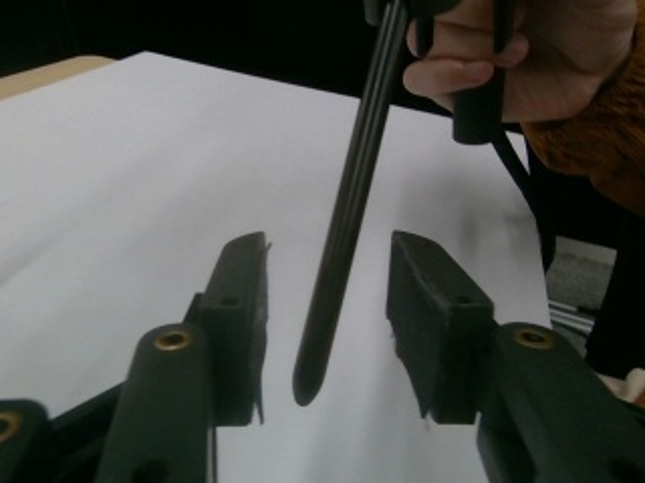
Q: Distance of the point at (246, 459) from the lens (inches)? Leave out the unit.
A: 6.7
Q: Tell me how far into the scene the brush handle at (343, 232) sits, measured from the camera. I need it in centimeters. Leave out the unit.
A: 10.8
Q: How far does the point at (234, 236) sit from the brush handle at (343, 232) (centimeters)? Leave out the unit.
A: 18.8
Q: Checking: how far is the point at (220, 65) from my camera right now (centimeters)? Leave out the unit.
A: 111.6
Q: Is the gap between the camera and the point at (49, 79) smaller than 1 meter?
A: Yes.
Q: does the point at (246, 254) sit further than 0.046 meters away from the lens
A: Yes.
